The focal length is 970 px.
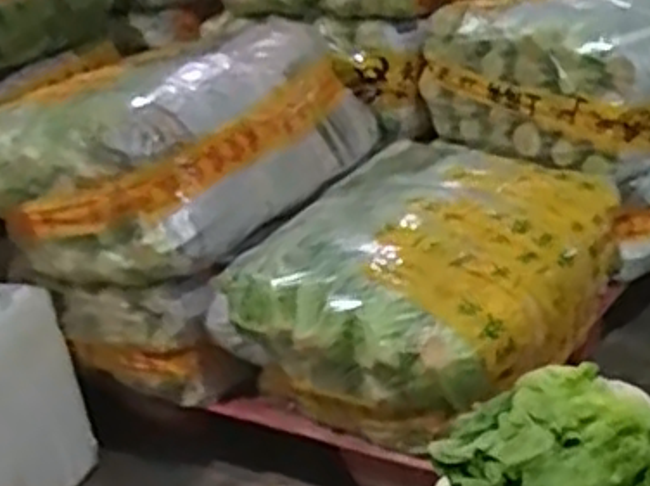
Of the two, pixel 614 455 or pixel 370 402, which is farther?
pixel 370 402

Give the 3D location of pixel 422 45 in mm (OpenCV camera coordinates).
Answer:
(161, -322, 1589)

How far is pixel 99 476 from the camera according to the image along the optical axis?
1473 mm

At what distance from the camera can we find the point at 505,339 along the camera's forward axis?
1073mm

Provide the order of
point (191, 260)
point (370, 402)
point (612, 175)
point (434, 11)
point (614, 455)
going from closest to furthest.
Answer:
point (614, 455) < point (370, 402) < point (191, 260) < point (612, 175) < point (434, 11)

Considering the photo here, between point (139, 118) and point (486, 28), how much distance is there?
57.9 cm

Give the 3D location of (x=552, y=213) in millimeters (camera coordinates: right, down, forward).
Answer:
(296, -39, 1240)

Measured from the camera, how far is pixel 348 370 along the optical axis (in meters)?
1.153

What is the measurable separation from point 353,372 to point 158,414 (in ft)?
1.357

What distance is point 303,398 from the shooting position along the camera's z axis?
4.109ft

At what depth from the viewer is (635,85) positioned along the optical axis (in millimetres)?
1317

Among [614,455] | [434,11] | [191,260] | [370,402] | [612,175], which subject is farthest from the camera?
[434,11]

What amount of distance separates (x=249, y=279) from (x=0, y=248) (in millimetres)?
492

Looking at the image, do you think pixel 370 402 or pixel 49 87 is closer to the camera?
pixel 370 402

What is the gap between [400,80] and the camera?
1.632 metres

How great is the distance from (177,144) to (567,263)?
52.1cm

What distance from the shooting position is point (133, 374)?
1.396 meters

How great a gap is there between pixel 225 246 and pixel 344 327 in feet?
0.845

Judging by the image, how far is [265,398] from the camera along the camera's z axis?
132.3 centimetres

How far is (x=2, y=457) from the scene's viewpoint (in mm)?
1295

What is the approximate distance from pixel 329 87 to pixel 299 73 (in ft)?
0.213

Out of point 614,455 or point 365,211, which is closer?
point 614,455

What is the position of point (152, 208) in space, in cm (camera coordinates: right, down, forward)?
(-21.6, -4.3, 125.2)
